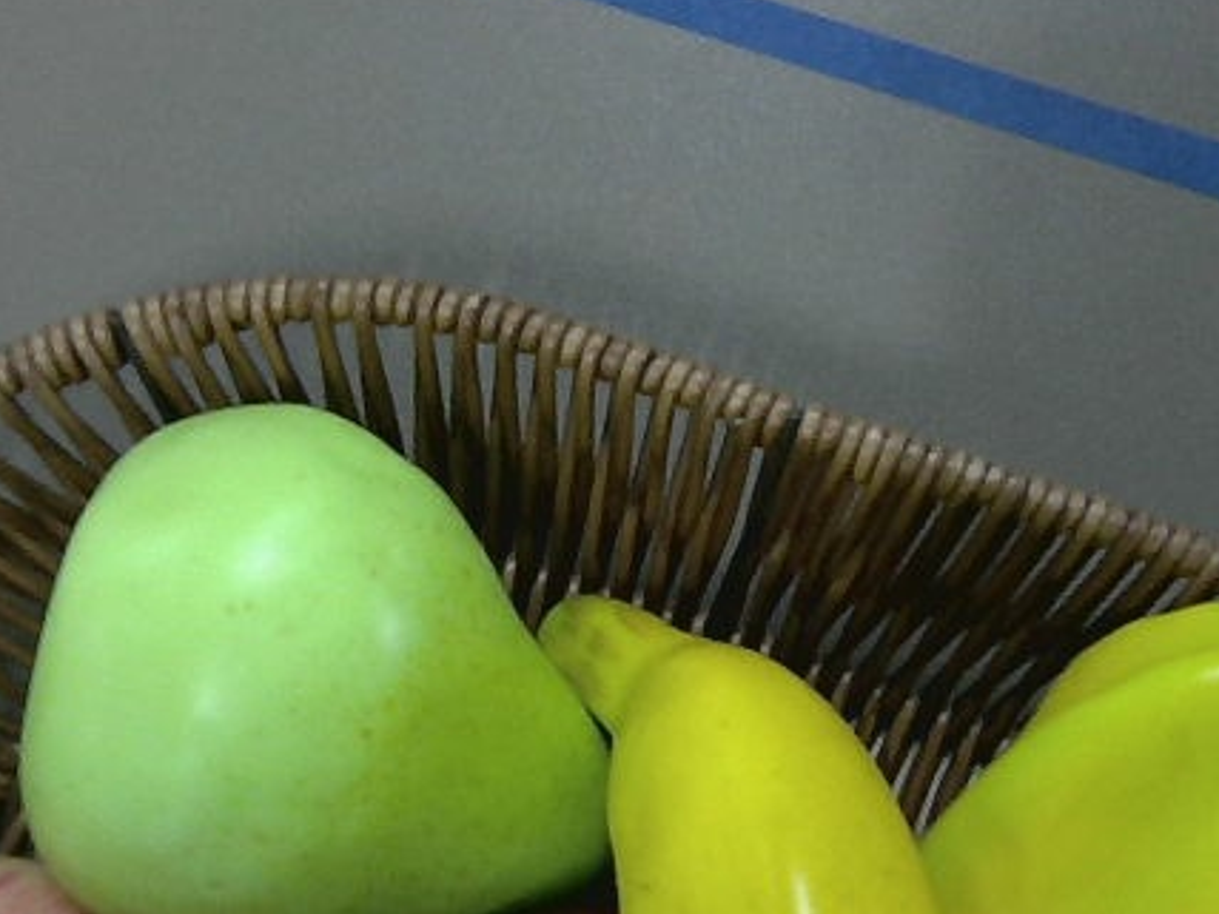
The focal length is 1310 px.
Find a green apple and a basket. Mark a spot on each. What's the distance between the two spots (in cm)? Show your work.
Green apple: pixel (303, 724), depth ≈ 15.8 cm
Basket: pixel (921, 579), depth ≈ 20.4 cm
Offset in the image plane ≈ 8.5 cm
Depth offset = 20.4 − 15.8 = 4.6 cm
Distance = √(offset in the image plane² + depth offset²) = √(8.5² + 4.6²) = 9.7 cm
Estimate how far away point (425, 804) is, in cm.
16.6
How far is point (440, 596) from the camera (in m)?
0.168
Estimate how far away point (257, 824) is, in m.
0.159
